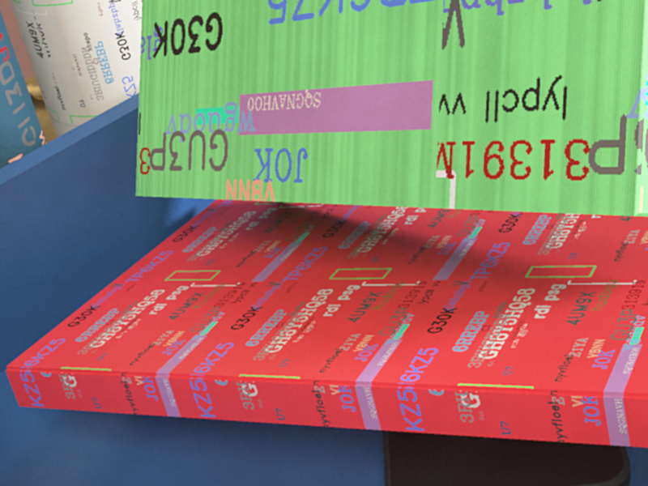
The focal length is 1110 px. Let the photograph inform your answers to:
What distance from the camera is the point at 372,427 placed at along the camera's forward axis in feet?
1.002

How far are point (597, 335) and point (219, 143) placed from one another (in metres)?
0.142

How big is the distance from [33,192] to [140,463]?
11.5 centimetres

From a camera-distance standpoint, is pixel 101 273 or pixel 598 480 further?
pixel 101 273

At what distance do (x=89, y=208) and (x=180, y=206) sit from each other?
47 millimetres

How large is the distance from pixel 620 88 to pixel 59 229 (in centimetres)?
25.4

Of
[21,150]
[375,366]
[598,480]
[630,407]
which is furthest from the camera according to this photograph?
[21,150]

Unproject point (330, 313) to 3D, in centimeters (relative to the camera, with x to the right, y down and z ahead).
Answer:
(0.2, 2.2, 34.5)

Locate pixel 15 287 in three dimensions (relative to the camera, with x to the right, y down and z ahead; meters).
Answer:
(-0.120, 0.017, 0.432)

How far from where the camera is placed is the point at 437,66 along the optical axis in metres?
0.296

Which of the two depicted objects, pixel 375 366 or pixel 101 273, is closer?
pixel 375 366

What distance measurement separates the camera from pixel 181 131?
384 millimetres

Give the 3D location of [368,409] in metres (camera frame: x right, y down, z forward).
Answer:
(0.012, 0.045, 0.303)

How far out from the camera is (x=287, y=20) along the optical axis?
34.2 centimetres

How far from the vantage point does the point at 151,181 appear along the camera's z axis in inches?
15.68

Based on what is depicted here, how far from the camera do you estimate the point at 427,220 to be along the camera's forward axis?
396mm

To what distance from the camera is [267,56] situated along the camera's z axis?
0.349 m

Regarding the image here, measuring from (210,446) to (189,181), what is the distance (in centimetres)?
9.2

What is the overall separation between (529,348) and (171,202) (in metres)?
0.222

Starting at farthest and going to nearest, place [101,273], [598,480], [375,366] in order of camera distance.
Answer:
[101,273]
[598,480]
[375,366]

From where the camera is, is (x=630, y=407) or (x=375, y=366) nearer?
(x=630, y=407)

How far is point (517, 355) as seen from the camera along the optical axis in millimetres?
295

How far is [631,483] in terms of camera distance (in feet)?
1.110
